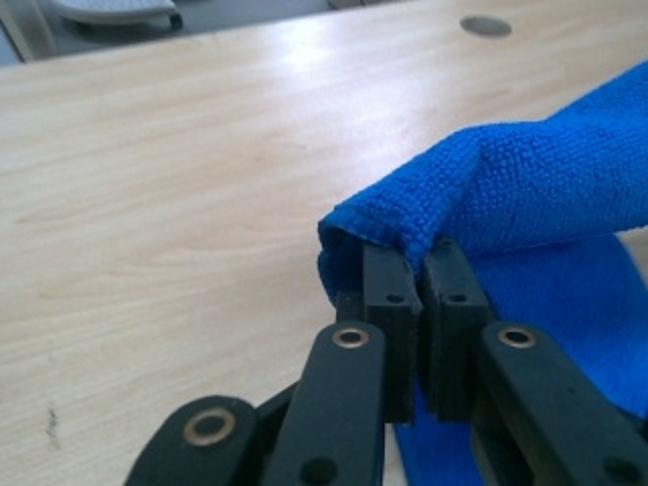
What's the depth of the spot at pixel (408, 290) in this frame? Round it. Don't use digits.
Eight centimetres.

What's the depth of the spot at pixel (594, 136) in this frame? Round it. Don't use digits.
Fourteen centimetres.

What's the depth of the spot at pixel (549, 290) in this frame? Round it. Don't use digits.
Nineteen centimetres.

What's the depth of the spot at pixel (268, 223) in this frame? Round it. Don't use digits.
Twenty-three centimetres.

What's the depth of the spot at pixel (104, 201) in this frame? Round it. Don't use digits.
Twenty-four centimetres.

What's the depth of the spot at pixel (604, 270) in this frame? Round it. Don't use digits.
Twenty centimetres.

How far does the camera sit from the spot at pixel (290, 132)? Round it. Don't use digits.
Twenty-eight centimetres.

